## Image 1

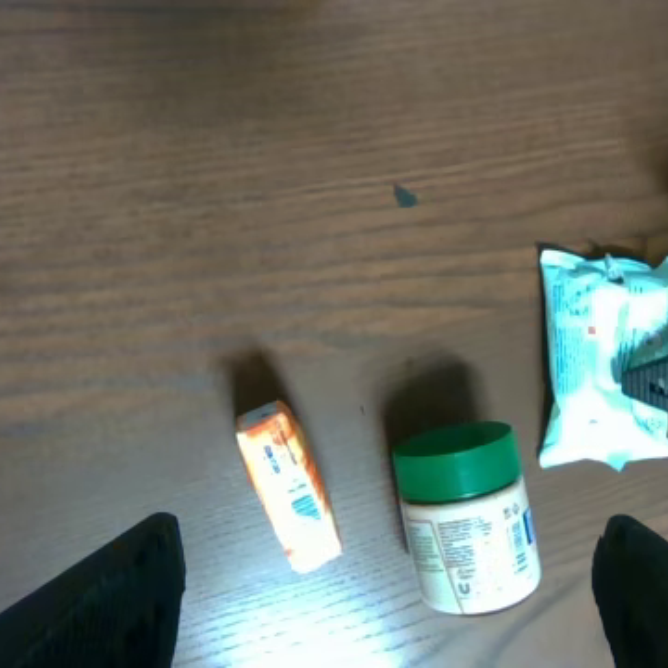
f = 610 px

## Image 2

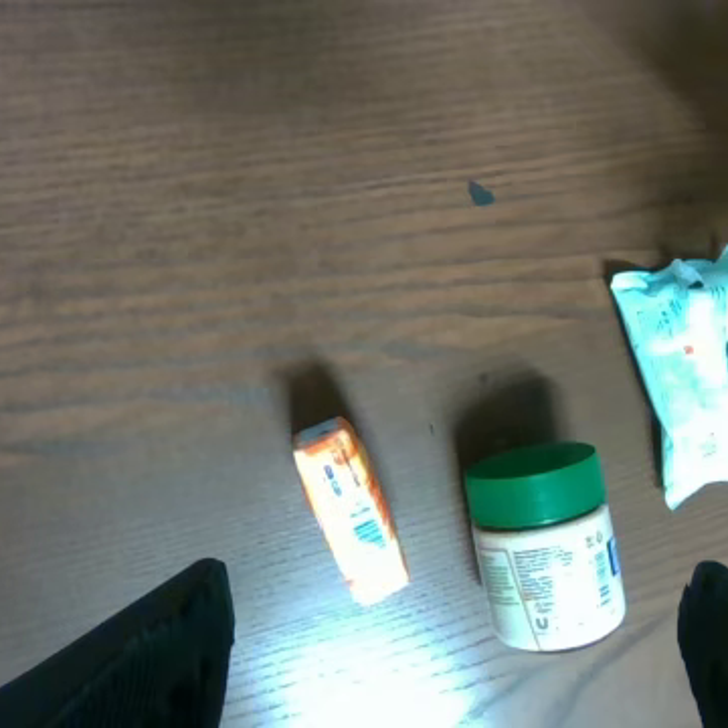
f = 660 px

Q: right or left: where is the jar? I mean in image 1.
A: Right.
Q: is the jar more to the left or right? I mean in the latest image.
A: Right.
